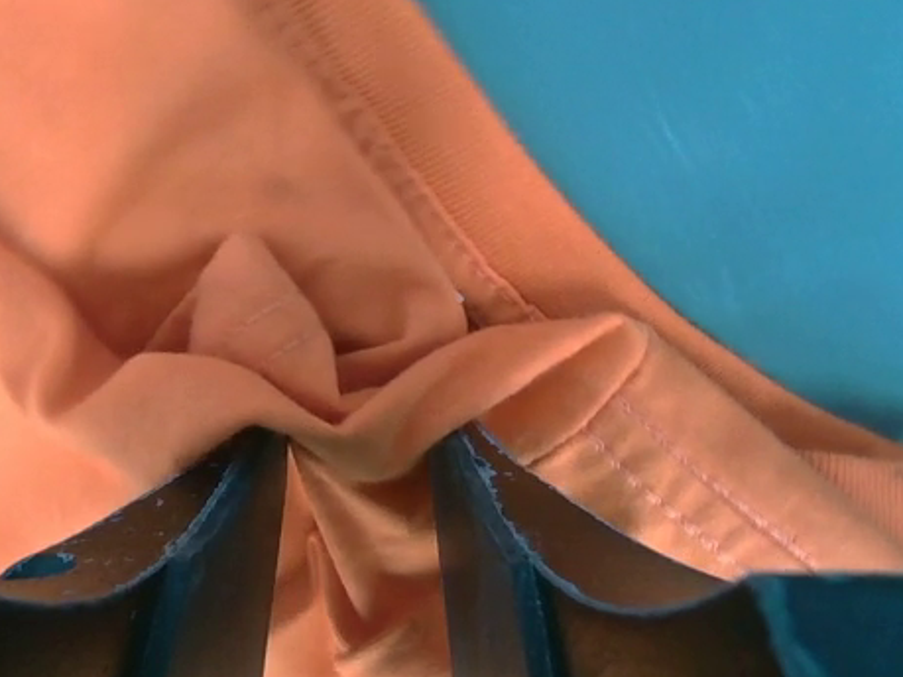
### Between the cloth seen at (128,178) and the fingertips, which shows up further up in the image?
In the image, the cloth seen at (128,178) appears further up.

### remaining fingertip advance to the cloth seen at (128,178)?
Looks like 2.0cm.

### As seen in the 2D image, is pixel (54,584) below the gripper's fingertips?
Yes.

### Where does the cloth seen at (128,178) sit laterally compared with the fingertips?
Probably 3.8cm to the left.

